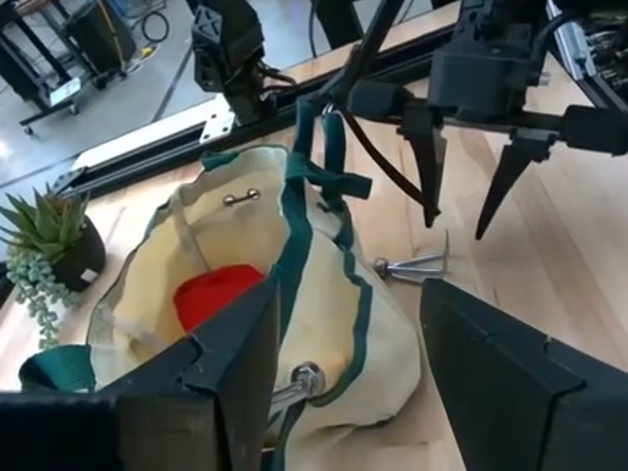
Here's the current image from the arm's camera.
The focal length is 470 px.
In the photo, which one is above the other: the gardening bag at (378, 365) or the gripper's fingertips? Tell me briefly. The gripper's fingertips appear above the gardening bag at (378, 365) in the photo.
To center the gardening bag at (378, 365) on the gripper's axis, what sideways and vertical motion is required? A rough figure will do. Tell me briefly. It's 3 cm right and 12 cm down.
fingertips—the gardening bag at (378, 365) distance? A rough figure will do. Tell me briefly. The fingertips are 17 cm from the gardening bag.
